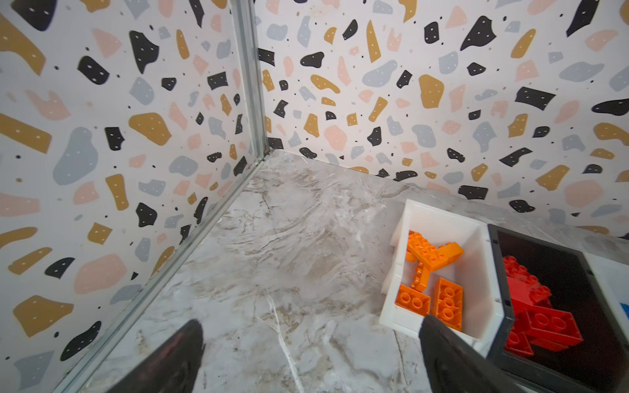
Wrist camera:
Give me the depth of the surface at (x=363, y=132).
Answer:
Approximately 50.0cm.
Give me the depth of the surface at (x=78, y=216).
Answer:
Approximately 27.2cm.
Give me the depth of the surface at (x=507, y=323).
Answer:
Approximately 24.3cm.
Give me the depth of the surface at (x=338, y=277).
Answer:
Approximately 35.4cm.
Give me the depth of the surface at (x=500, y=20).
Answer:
Approximately 32.5cm.
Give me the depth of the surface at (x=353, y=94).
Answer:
Approximately 45.8cm.
